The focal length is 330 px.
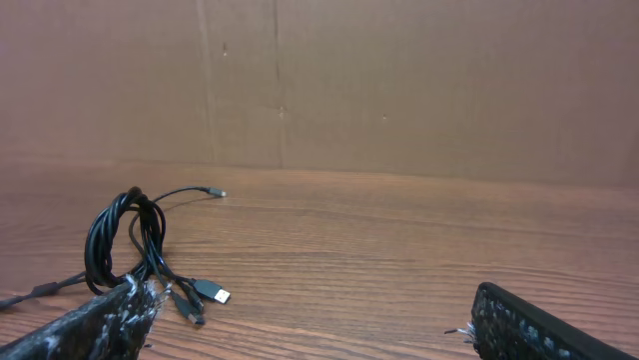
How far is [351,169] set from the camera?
0.629m

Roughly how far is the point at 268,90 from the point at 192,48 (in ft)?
0.513

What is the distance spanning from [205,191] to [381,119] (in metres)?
0.336

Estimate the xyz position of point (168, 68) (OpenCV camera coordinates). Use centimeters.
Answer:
(-27.9, -20.7, 60.6)

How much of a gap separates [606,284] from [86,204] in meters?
0.717

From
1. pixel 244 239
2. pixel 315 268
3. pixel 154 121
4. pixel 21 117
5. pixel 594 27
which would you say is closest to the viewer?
pixel 315 268

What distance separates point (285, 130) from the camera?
618 mm

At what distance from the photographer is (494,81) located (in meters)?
0.524

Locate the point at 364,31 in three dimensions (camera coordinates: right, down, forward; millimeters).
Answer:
(79, -240, 527)

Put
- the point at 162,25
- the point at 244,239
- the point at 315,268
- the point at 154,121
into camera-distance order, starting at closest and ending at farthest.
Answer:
the point at 315,268 → the point at 244,239 → the point at 162,25 → the point at 154,121

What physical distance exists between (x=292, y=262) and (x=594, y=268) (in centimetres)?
35.2

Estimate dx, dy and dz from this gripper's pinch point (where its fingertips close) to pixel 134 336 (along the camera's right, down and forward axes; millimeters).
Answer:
(-46, 5, -13)

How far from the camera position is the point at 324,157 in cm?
62.8

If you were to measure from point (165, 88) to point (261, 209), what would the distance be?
1.071ft

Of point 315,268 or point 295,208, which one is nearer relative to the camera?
point 315,268

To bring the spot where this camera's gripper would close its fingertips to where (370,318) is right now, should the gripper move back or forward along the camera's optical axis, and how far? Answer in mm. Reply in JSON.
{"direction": "forward", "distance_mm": 218}

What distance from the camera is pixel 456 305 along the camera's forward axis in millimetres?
326

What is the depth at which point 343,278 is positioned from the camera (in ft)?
1.193

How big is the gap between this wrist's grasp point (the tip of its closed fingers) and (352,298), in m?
0.262

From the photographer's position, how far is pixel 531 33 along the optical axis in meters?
0.489

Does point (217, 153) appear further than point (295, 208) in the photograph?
Yes

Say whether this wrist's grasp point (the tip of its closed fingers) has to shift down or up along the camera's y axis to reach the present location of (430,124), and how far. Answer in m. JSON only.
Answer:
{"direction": "up", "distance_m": 0.130}

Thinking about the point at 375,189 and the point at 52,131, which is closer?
the point at 375,189

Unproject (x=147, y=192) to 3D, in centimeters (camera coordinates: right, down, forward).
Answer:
(-29.3, 2.4, 55.8)

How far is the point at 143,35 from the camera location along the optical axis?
59.0 centimetres

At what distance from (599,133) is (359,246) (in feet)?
1.492

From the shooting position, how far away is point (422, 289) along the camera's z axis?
1.136 feet
